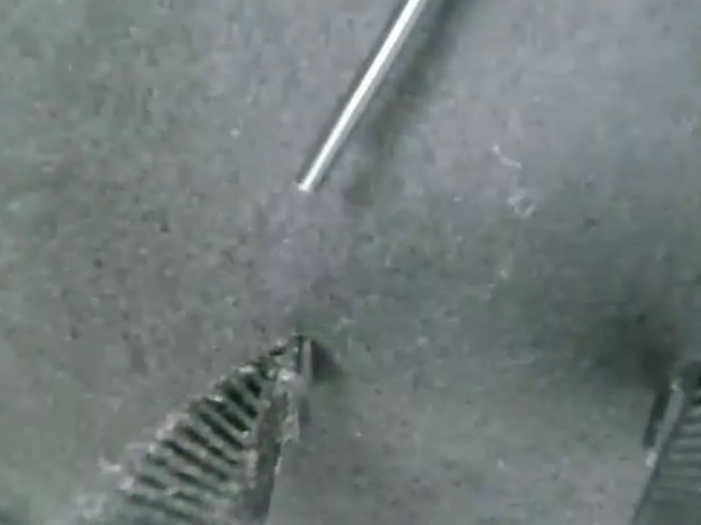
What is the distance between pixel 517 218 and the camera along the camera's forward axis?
10.5cm

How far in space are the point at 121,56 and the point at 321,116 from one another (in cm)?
3.1

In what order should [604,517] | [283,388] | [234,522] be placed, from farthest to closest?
[604,517], [283,388], [234,522]

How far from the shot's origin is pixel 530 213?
105 millimetres

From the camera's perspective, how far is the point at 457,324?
0.374 ft

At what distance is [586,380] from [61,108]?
3.93 inches

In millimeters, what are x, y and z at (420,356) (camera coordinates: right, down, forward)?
(13, 17, 117)

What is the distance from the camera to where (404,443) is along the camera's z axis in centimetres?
12.5

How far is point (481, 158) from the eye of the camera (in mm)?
101

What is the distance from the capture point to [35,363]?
4.89 inches

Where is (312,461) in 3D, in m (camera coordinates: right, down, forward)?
(-0.008, 0.039, 0.129)

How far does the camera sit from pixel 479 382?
119 millimetres

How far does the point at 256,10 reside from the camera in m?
0.095

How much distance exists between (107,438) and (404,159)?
0.081 metres

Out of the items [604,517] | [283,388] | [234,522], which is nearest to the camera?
[234,522]

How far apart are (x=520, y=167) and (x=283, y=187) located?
3.8 cm

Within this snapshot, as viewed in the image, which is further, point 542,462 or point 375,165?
point 542,462

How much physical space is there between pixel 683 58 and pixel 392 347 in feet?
0.210

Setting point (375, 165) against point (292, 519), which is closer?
point (375, 165)

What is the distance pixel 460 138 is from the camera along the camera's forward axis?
0.329 ft

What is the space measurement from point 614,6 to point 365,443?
0.086 meters

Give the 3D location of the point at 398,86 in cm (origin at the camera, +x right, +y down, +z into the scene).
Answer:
(0.7, -2.6, 9.8)

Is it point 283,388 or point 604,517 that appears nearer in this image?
point 283,388
